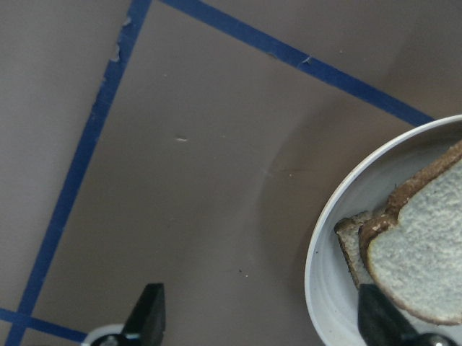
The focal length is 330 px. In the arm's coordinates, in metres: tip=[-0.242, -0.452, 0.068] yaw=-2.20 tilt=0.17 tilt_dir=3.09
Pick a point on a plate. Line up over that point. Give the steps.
Plate: at (330, 292)
Spot straight below the gripper: (241, 229)
Error right in the picture ≈ 0.063 m
Error up in the picture ≈ -0.047 m
Picture right, in the arm's axes = (cos(yaw), sin(yaw)) = (cos(-2.20), sin(-2.20)) = (-0.589, -0.808)
Picture up, in the arm's axes = (-sin(yaw), cos(yaw)) = (0.808, -0.589)
Move = error right × picture right + error up × picture up = 0.063 × (-0.589, -0.808) + (-0.047) × (0.808, -0.589) = (-0.075, -0.023) m
Goal = tip + move = (-0.242, -0.452) + (-0.075, -0.023) = (-0.317, -0.475) m
Length of the move = √((-0.075)² + (-0.023)²) = 0.078 m
Lined up already (within 0.02 m)? 0.078 ≥ 0.02, so no
